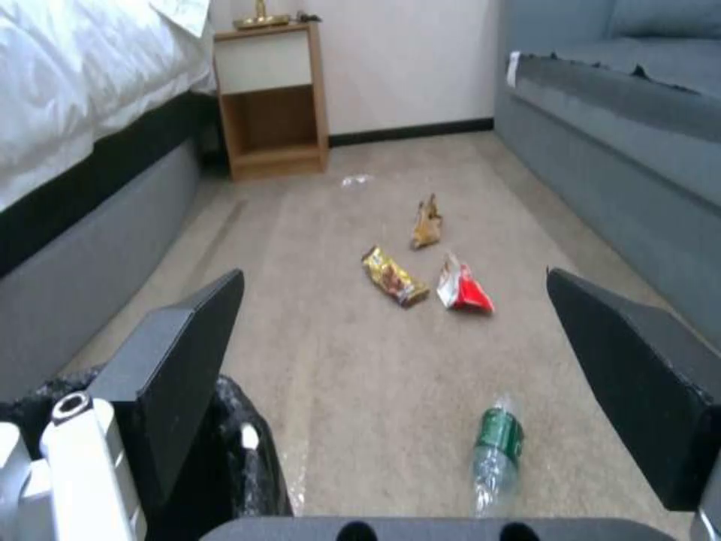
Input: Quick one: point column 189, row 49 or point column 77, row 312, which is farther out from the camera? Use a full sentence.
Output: Of point column 77, row 312 and point column 189, row 49, the one sitting further away is point column 189, row 49.
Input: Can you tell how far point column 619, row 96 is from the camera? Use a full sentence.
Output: The camera sees point column 619, row 96 at a depth of 838 millimeters.
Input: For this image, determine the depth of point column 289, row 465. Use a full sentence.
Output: From the lens, point column 289, row 465 is about 554 millimeters away.
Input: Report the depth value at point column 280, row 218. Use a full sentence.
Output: From where the picture was taken, point column 280, row 218 is about 1276 millimeters away.
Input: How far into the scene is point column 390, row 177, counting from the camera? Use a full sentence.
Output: Point column 390, row 177 lies at roughly 1481 millimeters from the camera.
